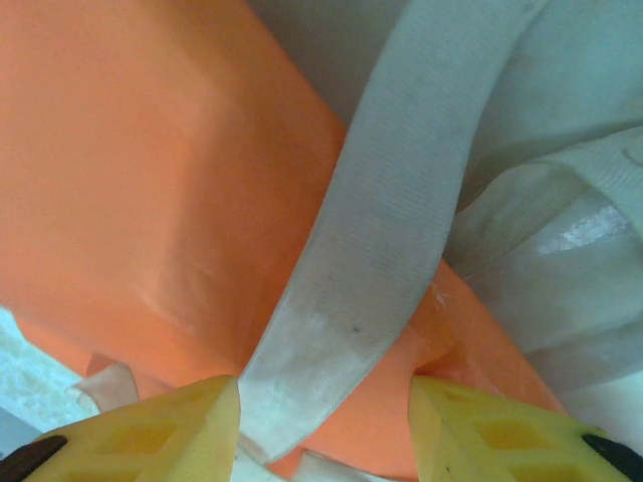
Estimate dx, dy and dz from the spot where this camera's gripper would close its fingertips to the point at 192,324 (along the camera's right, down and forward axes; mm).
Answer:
(-34, -15, 9)

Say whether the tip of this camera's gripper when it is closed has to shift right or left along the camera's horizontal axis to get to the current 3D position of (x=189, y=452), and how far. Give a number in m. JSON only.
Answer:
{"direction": "left", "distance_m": 0.021}

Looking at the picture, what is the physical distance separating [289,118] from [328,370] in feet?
0.188

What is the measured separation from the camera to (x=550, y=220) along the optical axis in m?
0.095

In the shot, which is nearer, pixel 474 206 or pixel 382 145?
pixel 382 145

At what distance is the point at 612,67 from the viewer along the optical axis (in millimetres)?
73

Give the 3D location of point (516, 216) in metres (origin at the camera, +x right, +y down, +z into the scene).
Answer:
(0.048, -0.007, 0.097)

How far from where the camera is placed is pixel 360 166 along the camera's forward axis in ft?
0.243

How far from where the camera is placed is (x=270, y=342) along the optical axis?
0.094m

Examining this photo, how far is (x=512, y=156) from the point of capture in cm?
8.9

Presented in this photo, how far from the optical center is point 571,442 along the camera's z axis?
6.2 cm

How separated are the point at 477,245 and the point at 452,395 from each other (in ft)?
0.144

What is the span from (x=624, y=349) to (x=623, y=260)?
33 mm

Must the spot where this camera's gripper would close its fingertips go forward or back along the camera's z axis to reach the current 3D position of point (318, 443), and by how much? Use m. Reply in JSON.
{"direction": "forward", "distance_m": 0.030}

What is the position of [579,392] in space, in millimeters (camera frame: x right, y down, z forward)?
(83, 48, 127)

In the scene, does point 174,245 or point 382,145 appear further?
point 174,245

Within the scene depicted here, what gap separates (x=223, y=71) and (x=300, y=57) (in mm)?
28

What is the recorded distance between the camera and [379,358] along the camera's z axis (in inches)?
3.48

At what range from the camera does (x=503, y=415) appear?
71mm

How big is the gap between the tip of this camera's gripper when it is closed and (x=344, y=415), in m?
0.021

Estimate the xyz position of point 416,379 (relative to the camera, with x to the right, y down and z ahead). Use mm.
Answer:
(21, 30, 88)

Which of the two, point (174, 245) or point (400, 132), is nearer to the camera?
point (400, 132)

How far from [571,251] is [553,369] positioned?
47 millimetres

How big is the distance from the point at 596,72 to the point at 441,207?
0.038 metres

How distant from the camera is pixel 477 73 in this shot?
0.239 feet
